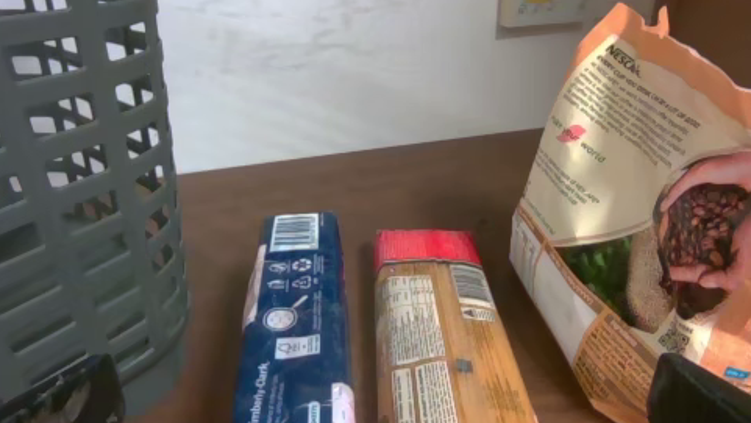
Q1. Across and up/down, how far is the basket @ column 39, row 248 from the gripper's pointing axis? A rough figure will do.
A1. Left by 150 mm and down by 39 mm

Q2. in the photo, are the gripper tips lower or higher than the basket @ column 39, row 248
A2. Lower

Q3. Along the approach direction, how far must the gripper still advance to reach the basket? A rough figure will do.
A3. Roughly 112 mm

